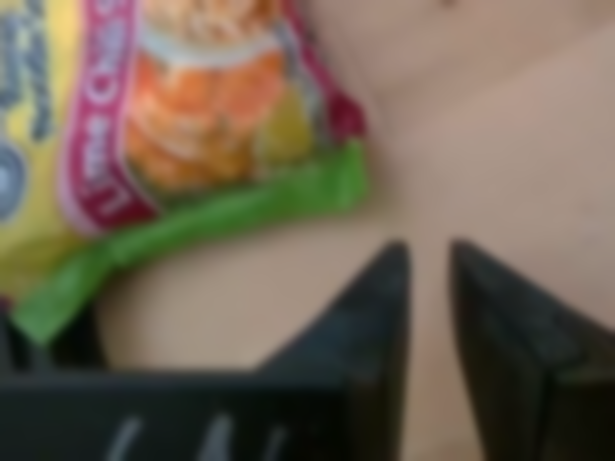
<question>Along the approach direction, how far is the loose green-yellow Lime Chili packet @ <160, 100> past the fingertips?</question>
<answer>3.3 cm.</answer>
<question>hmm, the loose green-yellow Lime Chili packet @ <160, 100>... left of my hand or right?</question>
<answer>Left.</answer>
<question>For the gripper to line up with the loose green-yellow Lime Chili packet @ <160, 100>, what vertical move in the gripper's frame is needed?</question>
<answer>3.1 cm up.</answer>
